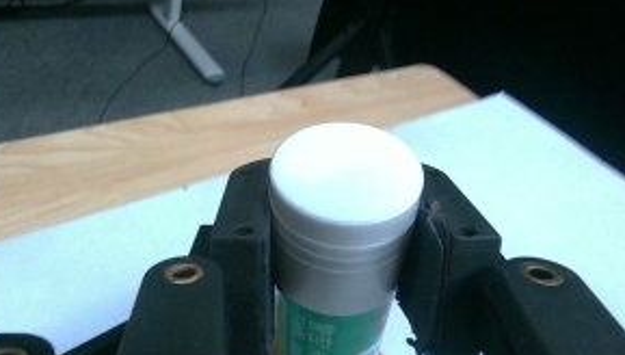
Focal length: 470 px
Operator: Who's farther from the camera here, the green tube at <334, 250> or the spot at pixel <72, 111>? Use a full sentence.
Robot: Of the green tube at <334, 250> and the spot at pixel <72, 111>, the one sitting further away is the spot at pixel <72, 111>.
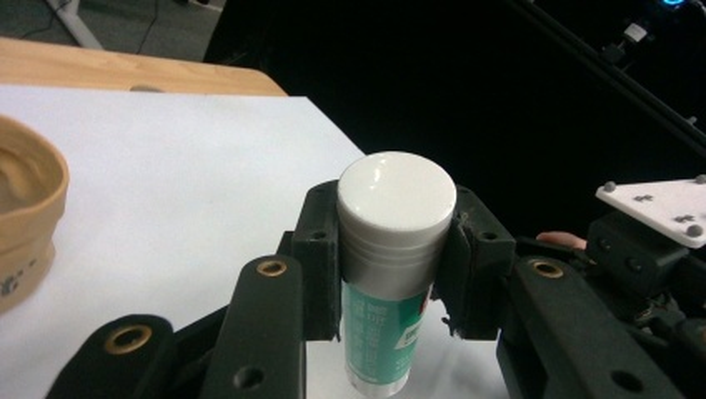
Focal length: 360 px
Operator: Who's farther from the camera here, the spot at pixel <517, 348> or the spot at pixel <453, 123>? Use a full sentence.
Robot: Of the spot at pixel <517, 348> and the spot at pixel <453, 123>, the one sitting further away is the spot at pixel <453, 123>.
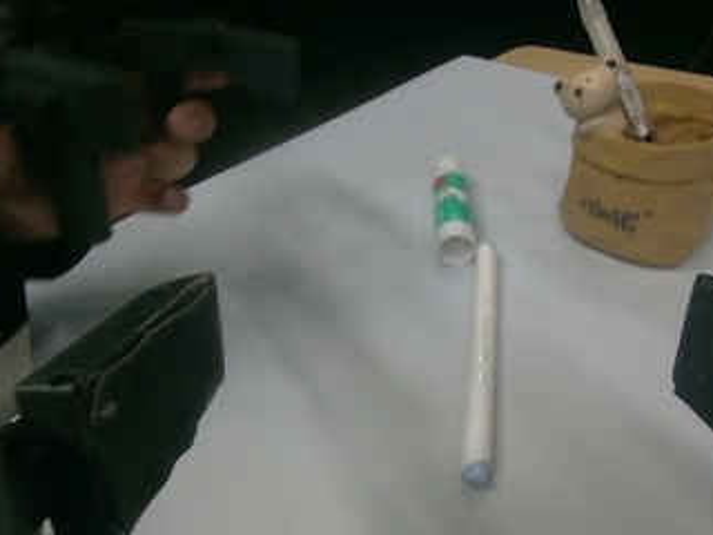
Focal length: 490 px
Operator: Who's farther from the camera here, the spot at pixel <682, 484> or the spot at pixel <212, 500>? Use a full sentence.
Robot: Of the spot at pixel <682, 484> and the spot at pixel <212, 500>, the one sitting further away is the spot at pixel <212, 500>.
